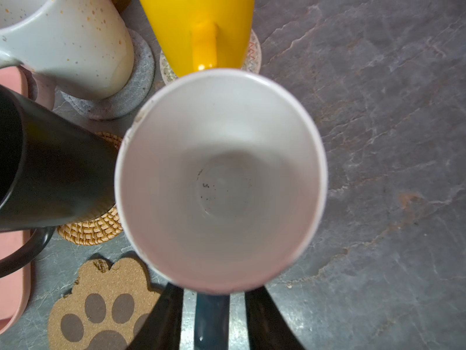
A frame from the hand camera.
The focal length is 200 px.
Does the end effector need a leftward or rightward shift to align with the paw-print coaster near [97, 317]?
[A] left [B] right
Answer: [A] left
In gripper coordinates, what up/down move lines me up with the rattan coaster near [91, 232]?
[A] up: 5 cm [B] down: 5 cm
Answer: [B] down: 5 cm
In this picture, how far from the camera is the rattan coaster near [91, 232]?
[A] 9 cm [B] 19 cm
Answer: [B] 19 cm
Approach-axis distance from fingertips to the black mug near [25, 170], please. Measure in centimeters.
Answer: 3 cm
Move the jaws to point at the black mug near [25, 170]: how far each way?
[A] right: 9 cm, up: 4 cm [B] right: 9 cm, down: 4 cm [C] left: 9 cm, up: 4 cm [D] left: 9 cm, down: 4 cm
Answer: [C] left: 9 cm, up: 4 cm
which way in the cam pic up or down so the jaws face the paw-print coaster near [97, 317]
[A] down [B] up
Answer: [A] down
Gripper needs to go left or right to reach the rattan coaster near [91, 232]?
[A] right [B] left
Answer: [B] left
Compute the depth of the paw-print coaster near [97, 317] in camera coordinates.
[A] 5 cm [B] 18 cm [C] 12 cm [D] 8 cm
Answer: [B] 18 cm
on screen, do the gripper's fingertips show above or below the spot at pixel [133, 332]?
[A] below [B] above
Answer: [B] above
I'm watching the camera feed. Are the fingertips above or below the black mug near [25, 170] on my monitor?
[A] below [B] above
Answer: [A] below
